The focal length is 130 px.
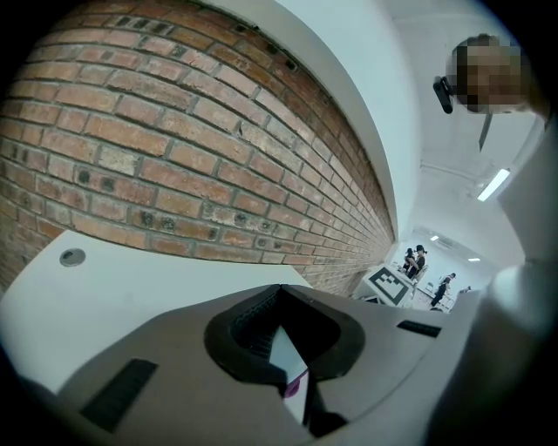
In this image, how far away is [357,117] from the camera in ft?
1.23

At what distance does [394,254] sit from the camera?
275.4 cm

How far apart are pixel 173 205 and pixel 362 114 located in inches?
25.96

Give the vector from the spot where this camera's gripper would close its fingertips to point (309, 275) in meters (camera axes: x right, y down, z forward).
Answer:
(0.189, 0.274, 0.647)

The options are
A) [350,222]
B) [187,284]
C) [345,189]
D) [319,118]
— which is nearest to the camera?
[187,284]

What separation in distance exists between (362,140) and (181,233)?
78.3 centimetres

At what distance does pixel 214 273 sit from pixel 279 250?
26.1cm

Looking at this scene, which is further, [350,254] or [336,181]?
[350,254]

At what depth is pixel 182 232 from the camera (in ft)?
1.00

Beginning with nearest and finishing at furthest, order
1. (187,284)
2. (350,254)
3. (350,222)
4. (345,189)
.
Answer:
(187,284) → (345,189) → (350,222) → (350,254)

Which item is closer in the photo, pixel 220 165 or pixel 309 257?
pixel 220 165

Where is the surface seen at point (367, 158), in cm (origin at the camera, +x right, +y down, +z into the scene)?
(53.4, -37.9, 65.2)

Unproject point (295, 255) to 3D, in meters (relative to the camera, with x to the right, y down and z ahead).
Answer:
(0.081, 0.156, 0.595)

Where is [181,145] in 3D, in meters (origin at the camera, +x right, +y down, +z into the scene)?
(-0.215, -0.173, 0.235)

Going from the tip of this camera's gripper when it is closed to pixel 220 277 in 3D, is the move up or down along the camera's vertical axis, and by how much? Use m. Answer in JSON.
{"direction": "down", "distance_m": 0.103}

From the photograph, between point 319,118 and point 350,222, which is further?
point 350,222

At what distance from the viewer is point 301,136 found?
388 millimetres

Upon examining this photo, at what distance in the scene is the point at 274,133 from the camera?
0.34 meters

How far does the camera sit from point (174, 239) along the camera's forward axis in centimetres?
29.8

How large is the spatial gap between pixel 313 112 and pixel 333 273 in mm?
1054

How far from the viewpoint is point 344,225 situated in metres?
0.76

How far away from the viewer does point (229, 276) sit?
361 millimetres

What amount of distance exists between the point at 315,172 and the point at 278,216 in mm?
219

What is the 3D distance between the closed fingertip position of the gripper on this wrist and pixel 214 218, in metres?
0.30

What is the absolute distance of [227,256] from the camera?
0.40 m

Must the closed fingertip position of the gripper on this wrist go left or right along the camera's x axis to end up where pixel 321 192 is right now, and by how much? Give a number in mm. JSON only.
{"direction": "right", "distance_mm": 177}

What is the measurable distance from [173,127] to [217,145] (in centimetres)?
11.0
